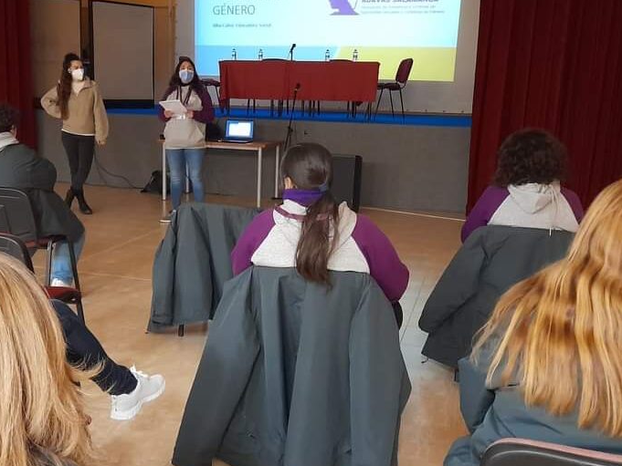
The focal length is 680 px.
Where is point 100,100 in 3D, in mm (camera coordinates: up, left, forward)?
(1197, 1906, 6058)

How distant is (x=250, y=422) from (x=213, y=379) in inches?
8.5

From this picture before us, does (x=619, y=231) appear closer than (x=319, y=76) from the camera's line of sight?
Yes

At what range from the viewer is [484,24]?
268 inches

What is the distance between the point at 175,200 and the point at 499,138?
3165 mm

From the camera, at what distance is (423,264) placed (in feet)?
16.4

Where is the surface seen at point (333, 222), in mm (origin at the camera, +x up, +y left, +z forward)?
(30, -62, 1948)

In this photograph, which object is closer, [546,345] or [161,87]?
[546,345]

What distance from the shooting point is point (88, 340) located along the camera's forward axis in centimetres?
207

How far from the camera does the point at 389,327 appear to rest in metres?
1.98

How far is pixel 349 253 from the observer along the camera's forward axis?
1.96 meters

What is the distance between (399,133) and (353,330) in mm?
5308

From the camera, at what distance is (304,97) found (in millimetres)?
6875

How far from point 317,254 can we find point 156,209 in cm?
494

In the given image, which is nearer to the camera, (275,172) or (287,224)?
(287,224)

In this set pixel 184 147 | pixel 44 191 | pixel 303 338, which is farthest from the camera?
pixel 184 147

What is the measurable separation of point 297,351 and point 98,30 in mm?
8070

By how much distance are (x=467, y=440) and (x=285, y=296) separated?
705 mm

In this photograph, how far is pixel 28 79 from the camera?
869 cm

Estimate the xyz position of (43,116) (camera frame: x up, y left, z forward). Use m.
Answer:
(1.47, 3.35, 8.34)

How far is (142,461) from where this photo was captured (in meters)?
2.24

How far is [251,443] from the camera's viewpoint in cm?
216

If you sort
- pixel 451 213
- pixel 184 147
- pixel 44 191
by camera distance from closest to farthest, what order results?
pixel 44 191 < pixel 184 147 < pixel 451 213
